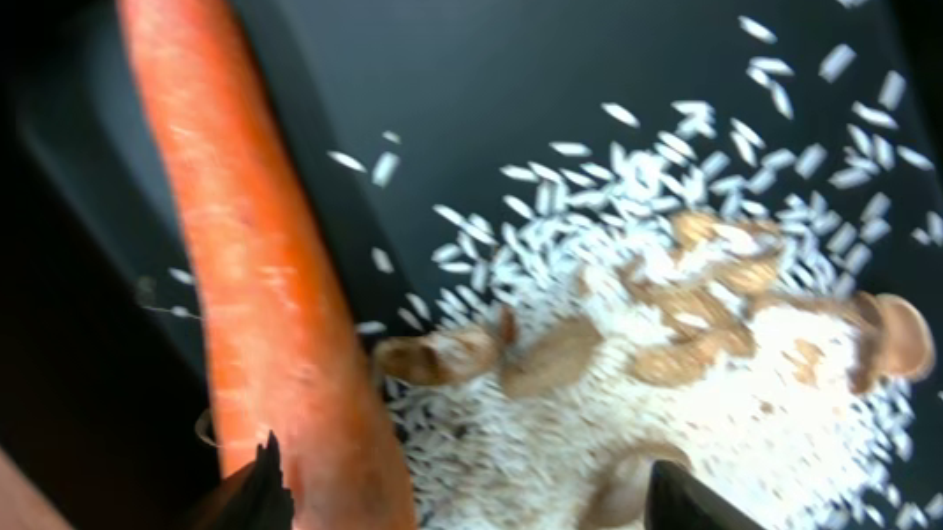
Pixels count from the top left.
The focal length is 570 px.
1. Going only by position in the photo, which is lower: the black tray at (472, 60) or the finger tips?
The finger tips.
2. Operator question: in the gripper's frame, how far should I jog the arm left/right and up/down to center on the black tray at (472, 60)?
0.2 centimetres right / 6.3 centimetres up.
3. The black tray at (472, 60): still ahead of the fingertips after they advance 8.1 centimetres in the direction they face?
No.
